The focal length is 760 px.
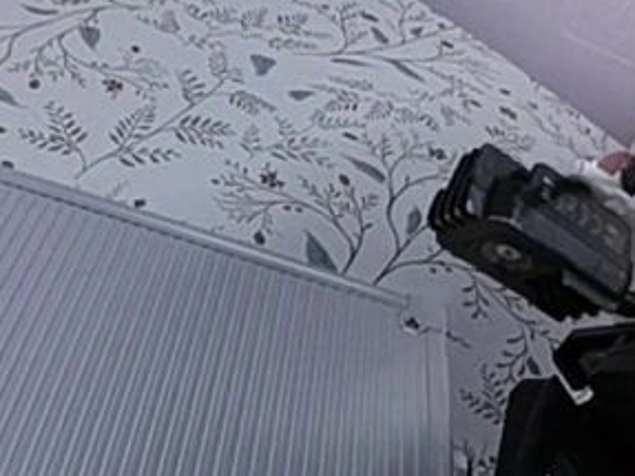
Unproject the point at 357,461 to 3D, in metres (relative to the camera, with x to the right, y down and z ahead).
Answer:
(0.011, 0.065, 0.213)

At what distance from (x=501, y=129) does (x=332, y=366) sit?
37.2 centimetres

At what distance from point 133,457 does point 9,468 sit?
3.3 cm

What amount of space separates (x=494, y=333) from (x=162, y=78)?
250 millimetres

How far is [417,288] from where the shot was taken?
382mm

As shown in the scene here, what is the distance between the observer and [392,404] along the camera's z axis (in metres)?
0.235

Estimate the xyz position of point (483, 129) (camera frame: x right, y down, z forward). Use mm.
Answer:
(123, -82, 551)

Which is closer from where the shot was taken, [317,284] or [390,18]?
[317,284]

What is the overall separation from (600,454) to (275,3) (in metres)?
0.470

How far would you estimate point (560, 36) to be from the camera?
2.319ft

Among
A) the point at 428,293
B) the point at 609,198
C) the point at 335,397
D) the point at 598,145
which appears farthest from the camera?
the point at 598,145

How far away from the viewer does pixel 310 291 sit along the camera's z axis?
261mm

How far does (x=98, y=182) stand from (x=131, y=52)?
139mm

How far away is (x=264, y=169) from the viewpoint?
0.416m

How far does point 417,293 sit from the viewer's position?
0.381 m

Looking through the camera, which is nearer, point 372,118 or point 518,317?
point 518,317

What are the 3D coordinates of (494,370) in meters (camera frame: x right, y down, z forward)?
(0.086, 0.064, 0.355)

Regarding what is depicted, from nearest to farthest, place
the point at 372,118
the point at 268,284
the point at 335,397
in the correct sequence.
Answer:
the point at 335,397 → the point at 268,284 → the point at 372,118

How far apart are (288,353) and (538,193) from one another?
9.6 cm

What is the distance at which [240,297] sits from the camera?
0.809 feet

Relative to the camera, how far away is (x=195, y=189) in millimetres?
383

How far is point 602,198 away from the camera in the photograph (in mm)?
192

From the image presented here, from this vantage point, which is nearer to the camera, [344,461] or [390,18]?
[344,461]
